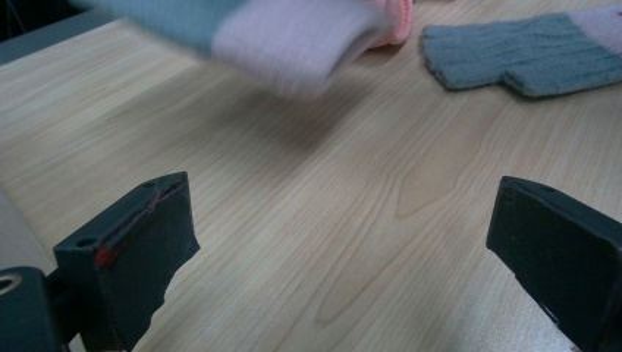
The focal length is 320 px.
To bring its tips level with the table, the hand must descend 4 cm.
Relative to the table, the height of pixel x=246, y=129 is 0 cm.
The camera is 12 cm above the table.
